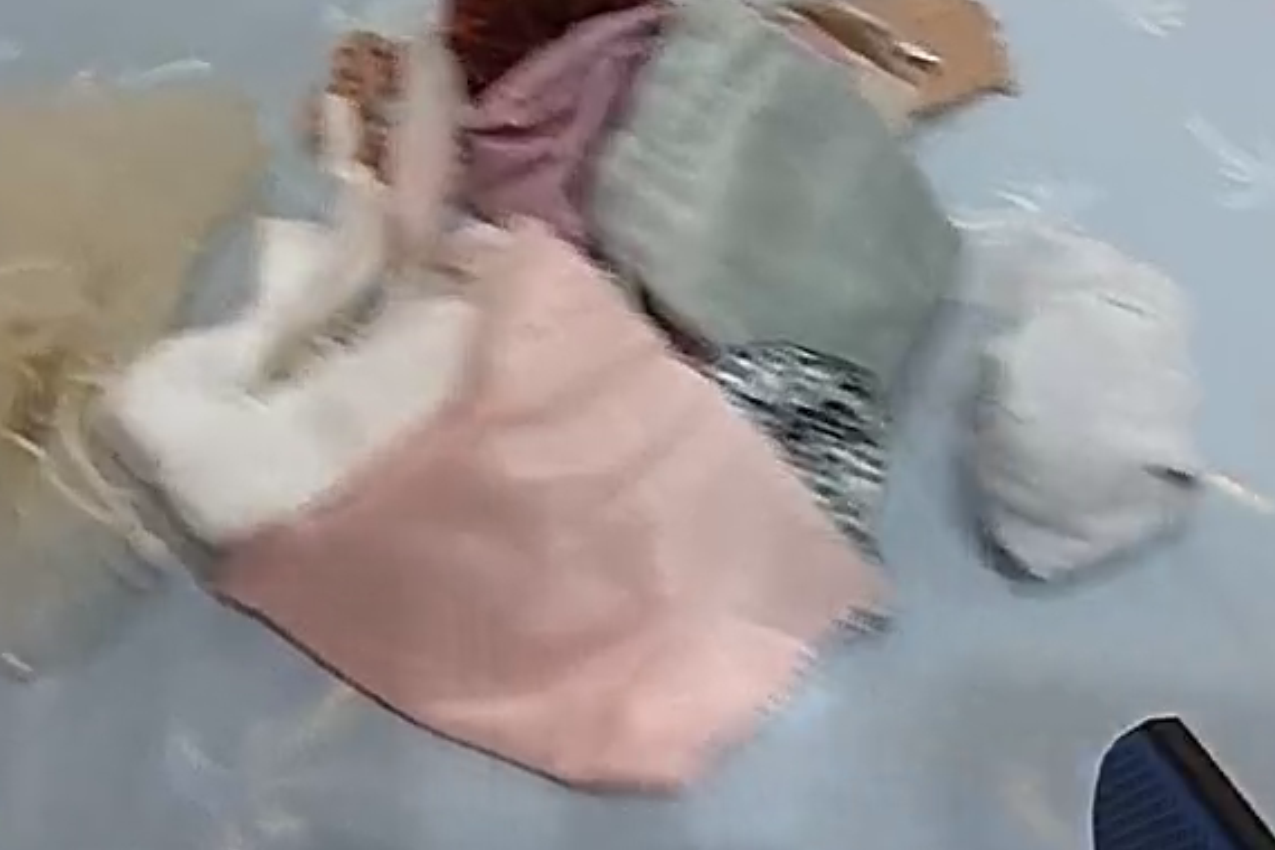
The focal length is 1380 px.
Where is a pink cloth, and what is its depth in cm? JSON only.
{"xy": [584, 573], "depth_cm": 25.9}
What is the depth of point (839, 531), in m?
0.274
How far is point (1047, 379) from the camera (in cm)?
26.4
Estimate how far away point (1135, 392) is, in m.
0.262
